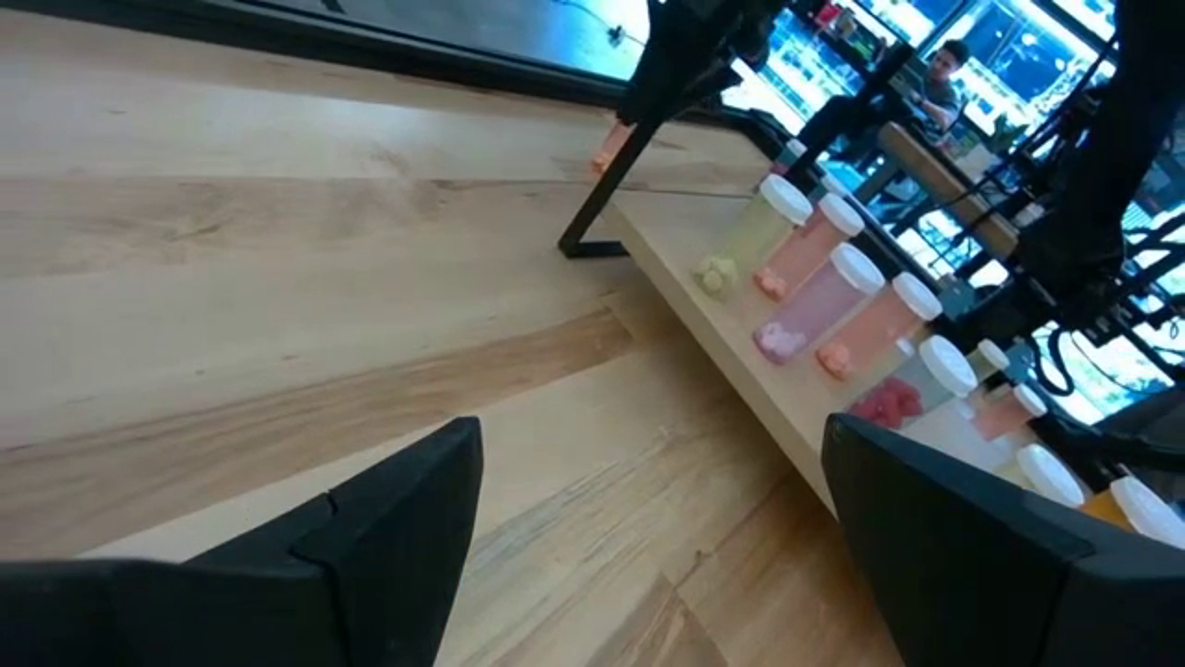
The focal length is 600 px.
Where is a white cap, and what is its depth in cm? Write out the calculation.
Pixel: (945, 360)
Edges: (927, 339), (970, 393)
Size in pixels = √((970 - 927)² + (393 - 339)²) = 69 px
True size ≈ 2.7 cm
Distance = focal length · true size / size in pixels = 600 · 2.7 / 69 = 23.5 cm
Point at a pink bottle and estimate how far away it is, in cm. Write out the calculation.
Pixel: (848, 278)
Edges: (760, 347), (868, 260)
Size in pixels = √((868 - 760)² + (347 - 260)²) = 139 px
True size ≈ 6.3 cm
Distance = focal length · true size / size in pixels = 600 · 6.3 / 139 = 27.2 cm
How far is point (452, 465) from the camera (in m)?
0.089
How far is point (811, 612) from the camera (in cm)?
26.2
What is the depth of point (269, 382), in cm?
19.3
